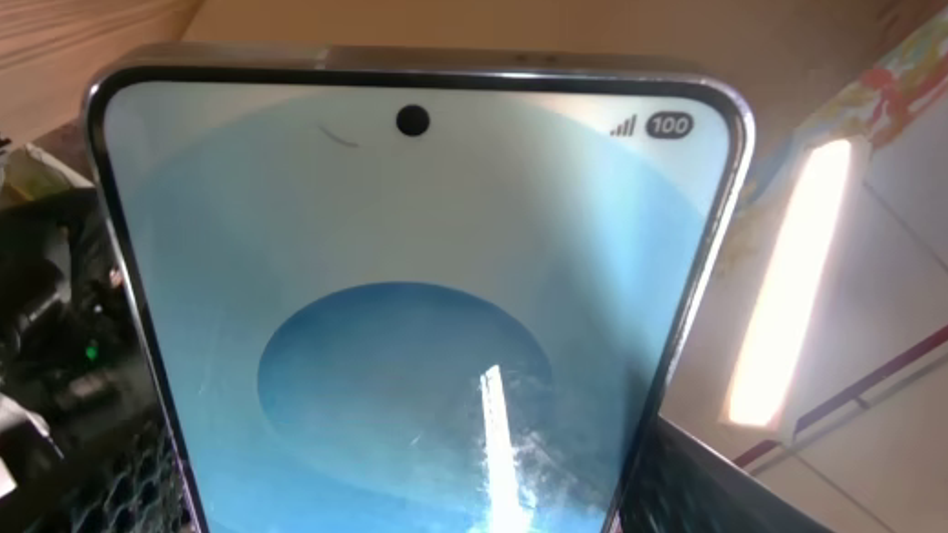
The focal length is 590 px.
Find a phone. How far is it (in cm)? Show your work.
Position in the image: (415, 223)
Edges: (132, 297), (694, 303)
Apparent size = √((694 - 132)² + (303 - 297)²) = 562 px
Physical size ≈ 6.9 cm
Depth = focal length · physical size / apparent size = 590 · 6.9 / 562 = 7.2 cm
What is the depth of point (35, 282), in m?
0.46
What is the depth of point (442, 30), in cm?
83.5
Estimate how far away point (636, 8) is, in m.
0.81
